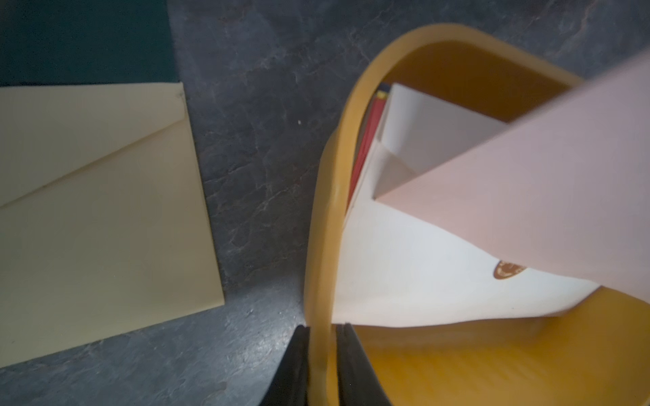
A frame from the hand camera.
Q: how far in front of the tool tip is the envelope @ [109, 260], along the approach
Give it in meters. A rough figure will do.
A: 0.02 meters
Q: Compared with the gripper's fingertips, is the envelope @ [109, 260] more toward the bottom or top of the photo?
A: top
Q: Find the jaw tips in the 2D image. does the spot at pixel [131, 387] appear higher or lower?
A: lower
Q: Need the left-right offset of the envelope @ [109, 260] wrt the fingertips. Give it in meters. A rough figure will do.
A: 0.10 meters left
